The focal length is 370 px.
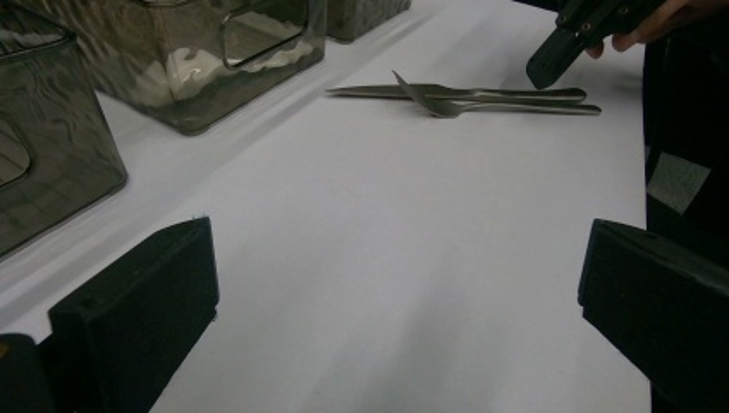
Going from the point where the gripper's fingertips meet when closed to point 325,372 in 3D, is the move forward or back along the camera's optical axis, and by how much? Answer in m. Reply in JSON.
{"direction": "forward", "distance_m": 0.033}

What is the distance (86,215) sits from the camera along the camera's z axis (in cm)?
18.2

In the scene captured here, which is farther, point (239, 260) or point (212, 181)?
point (212, 181)

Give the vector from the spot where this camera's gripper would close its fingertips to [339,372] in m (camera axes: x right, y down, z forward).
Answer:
(-0.020, 0.058, 0.034)

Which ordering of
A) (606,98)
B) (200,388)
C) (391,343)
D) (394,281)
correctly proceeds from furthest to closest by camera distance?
(606,98)
(394,281)
(391,343)
(200,388)

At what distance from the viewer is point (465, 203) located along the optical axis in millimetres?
222

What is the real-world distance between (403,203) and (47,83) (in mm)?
169

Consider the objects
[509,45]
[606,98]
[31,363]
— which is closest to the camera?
[31,363]

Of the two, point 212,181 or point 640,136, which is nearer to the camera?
point 212,181

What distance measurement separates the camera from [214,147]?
228 mm

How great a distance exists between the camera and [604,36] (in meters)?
0.267

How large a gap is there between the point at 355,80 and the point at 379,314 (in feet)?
0.677

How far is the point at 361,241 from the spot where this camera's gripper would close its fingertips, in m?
0.081

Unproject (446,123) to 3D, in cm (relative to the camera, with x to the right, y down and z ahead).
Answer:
(6.1, -6.3, 27.9)

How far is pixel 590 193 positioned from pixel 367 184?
0.148m

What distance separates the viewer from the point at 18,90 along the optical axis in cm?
13.8

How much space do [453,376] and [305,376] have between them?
2.35 inches

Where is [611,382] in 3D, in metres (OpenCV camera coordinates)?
(0.105, 0.075, 0.158)

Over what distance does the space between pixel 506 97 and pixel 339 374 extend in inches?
10.13

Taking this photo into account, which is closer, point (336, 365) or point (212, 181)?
point (336, 365)

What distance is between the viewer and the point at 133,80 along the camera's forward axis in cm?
21.9

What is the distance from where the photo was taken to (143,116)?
238mm

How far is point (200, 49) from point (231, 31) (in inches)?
1.39

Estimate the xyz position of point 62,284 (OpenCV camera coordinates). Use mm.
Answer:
(-129, 33, 158)

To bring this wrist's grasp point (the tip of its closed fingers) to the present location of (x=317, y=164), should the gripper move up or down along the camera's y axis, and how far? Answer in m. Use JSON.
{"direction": "up", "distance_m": 0.034}

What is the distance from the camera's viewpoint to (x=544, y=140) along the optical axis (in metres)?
0.280

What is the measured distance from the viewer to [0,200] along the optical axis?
149 mm
